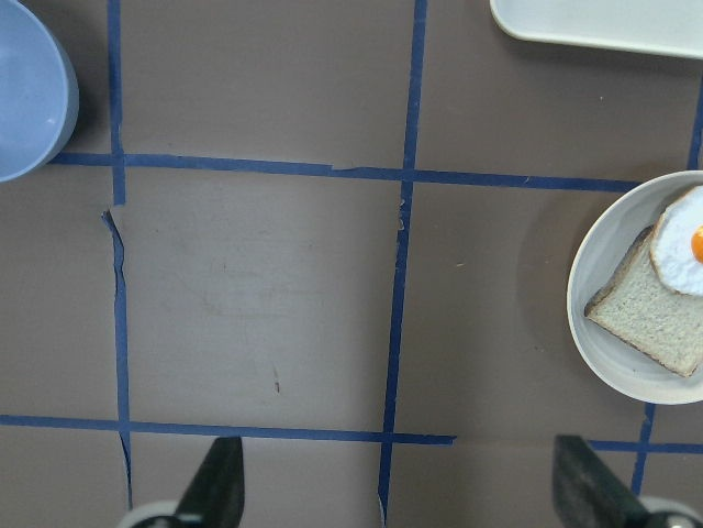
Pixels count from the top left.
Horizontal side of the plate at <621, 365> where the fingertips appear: left
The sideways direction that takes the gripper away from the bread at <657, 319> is left.
